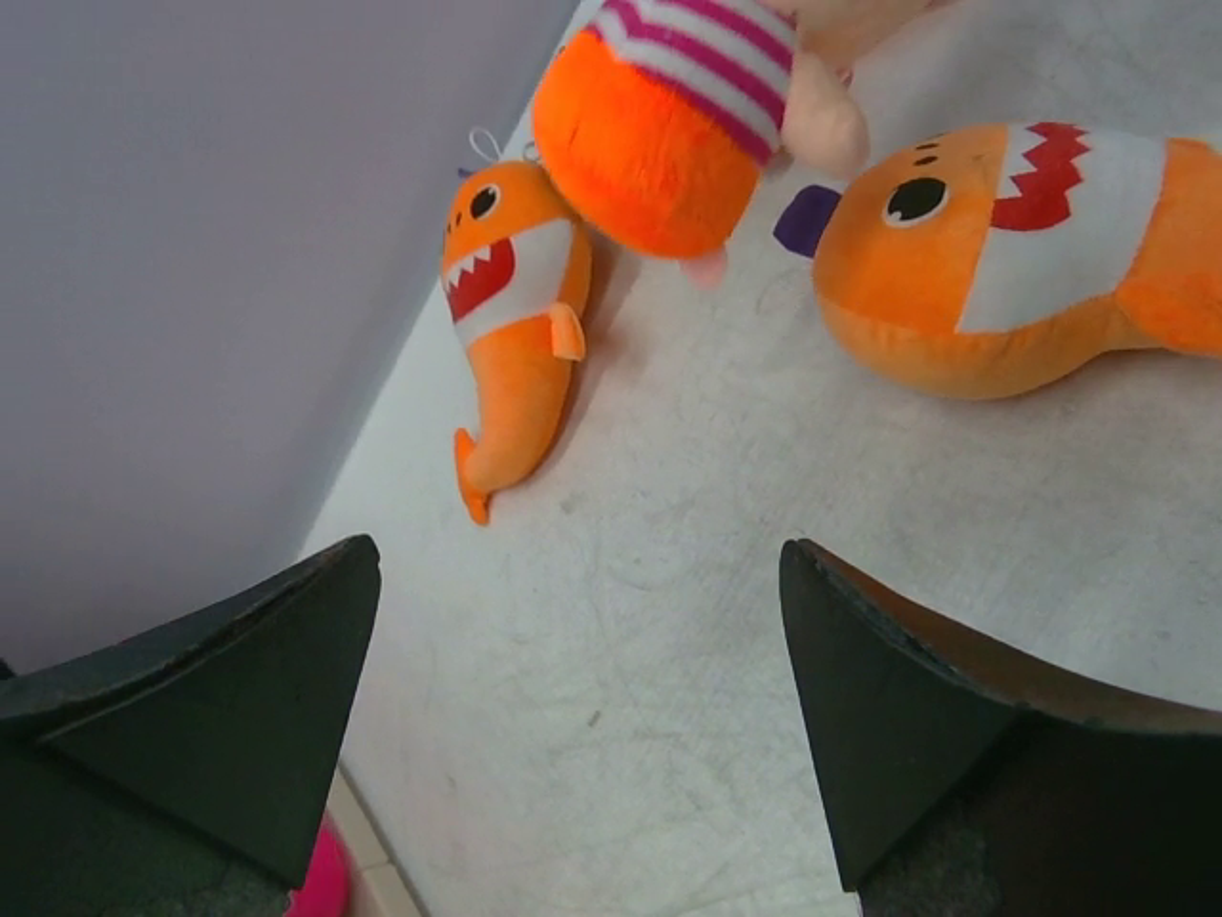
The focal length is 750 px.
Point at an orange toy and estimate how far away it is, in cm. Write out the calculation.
Position in the image: (516, 258)
Endpoints: (516, 163), (516, 484)
Apparent size = 484 - 163 = 321 px
Actual size: about 19.7 cm
Depth = focal length * actual size / apparent size = 750 * 19.7 / 321 = 46.0 cm
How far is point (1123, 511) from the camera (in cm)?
28.8
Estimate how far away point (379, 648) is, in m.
0.556
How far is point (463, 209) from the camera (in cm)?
45.9
